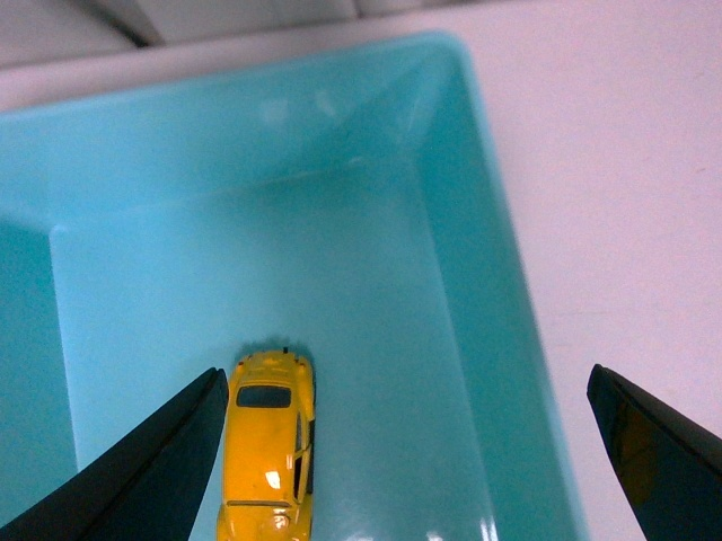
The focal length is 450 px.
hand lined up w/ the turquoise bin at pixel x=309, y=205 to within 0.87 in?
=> No
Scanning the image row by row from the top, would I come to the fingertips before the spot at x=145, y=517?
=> Yes
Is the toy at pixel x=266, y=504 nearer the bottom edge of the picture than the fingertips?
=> Yes
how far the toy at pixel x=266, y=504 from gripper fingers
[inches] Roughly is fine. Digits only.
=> 5
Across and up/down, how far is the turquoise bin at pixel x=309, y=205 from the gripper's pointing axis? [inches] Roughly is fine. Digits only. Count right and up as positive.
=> [-1, -1]
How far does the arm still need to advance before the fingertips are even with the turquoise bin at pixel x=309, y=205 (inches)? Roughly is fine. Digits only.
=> 7
